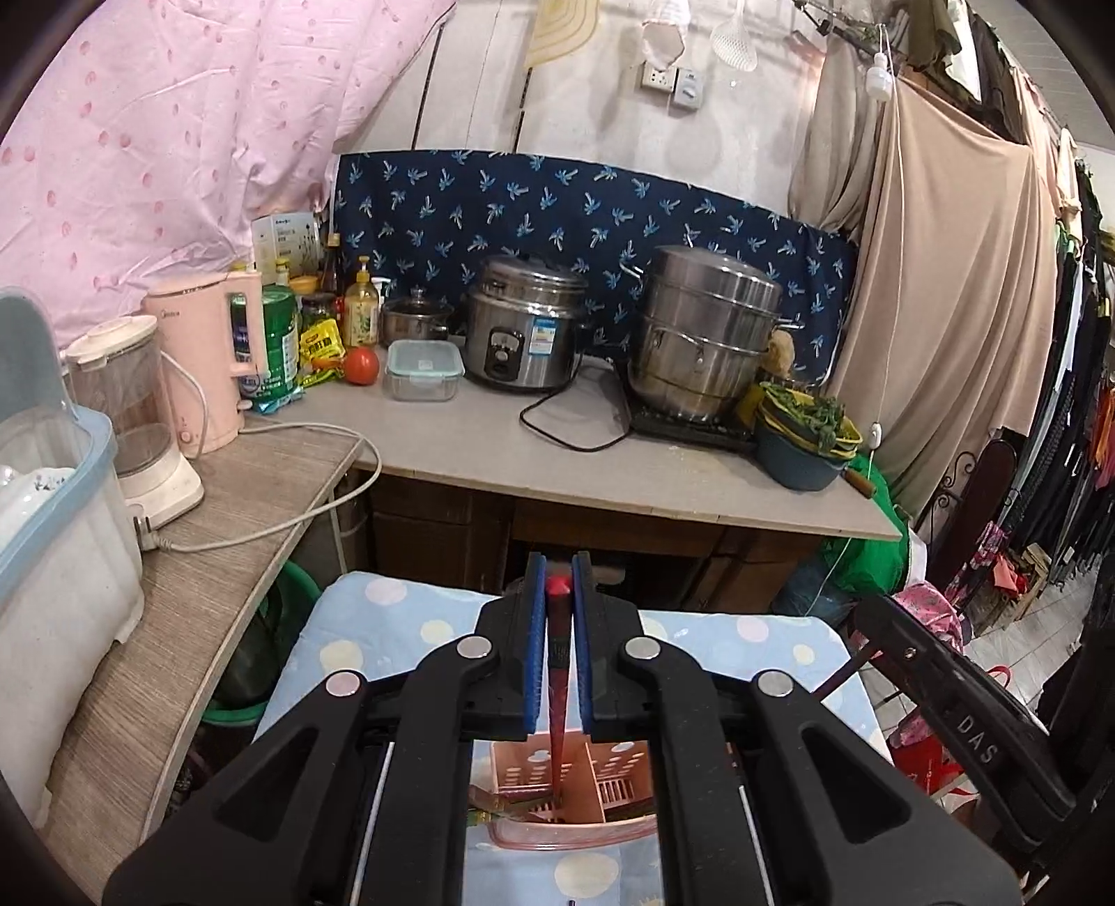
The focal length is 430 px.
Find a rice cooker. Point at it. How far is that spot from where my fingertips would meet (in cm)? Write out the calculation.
Where the fingertips would meet: pixel (558, 563), depth: about 13.1 cm
Rice cooker: pixel (527, 325), depth: about 79.9 cm
Forward = object depth - fingertip depth = 79.9 - 13.1 = 66.8 cm
Right of the fingertips: about -6.1 cm
Down from the fingertips: about -27.9 cm
Total distance = sqrt(forward^2 + right^2 + down^2) = sqrt(66.8^2 + (-6.1)^2 + (-27.9)^2) = 72.6 cm
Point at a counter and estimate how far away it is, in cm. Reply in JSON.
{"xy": [546, 474], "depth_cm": 65.6}
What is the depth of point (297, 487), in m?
0.47
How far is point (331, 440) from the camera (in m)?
0.57
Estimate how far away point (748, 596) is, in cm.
94.1
